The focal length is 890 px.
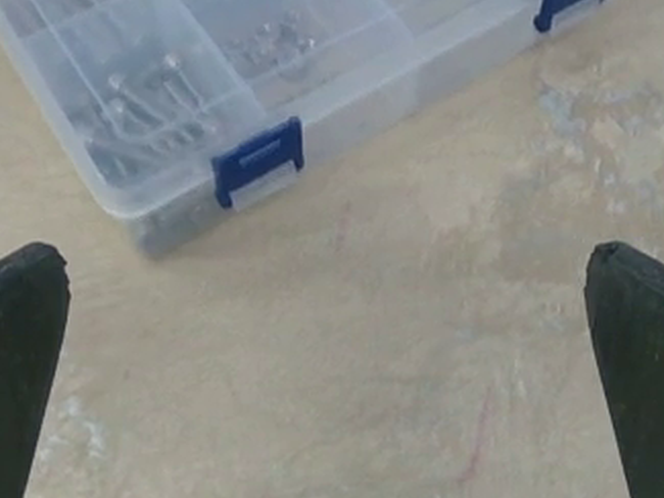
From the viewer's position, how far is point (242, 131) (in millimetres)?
238

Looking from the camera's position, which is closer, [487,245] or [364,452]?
[364,452]

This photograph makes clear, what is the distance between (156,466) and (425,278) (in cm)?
9.1

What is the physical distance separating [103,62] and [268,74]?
1.91 inches

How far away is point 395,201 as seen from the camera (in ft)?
0.903

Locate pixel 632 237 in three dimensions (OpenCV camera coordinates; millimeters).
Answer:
(91, -4, 268)

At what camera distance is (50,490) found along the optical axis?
234 mm

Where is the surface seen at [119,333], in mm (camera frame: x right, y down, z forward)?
(-60, 24, 255)

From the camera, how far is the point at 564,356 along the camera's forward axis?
0.821 feet

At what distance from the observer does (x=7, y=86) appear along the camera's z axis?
0.982 feet

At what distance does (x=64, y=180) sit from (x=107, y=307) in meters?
0.048

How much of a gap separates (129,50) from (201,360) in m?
0.091

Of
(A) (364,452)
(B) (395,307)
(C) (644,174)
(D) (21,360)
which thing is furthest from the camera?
(C) (644,174)

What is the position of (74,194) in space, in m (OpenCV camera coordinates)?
(-0.081, -0.017, 0.278)

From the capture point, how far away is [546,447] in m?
0.238

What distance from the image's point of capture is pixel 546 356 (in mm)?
250

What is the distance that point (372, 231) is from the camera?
270mm

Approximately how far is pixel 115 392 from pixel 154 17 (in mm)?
108

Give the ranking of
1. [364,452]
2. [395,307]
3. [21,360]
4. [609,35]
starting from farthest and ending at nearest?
[609,35] > [395,307] > [364,452] > [21,360]

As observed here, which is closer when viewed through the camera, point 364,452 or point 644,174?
point 364,452

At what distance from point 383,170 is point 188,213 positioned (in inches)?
2.56

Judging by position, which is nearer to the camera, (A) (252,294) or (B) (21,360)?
(B) (21,360)

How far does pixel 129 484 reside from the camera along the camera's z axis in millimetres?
234
